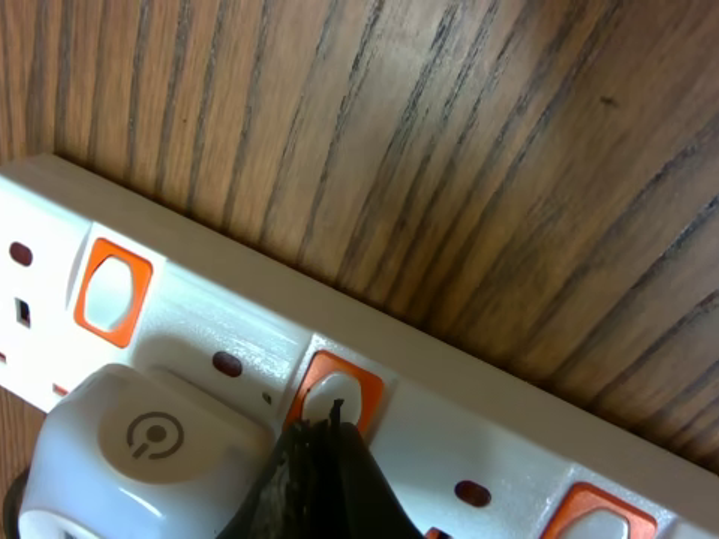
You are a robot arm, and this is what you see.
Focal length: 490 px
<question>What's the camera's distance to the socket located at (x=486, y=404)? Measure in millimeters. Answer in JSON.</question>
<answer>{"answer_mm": 95}</answer>
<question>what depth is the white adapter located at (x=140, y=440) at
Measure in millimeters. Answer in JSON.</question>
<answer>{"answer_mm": 79}</answer>
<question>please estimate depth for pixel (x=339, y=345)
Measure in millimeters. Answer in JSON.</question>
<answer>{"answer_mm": 95}</answer>
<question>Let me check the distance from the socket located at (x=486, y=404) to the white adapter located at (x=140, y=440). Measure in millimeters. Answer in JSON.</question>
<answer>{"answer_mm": 63}</answer>
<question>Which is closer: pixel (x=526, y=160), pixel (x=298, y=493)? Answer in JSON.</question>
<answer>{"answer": "pixel (x=298, y=493)"}</answer>
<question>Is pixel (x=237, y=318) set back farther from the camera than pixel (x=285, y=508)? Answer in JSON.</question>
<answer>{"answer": true}</answer>
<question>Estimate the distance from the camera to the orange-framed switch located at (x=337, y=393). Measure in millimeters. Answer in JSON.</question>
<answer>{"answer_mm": 96}</answer>
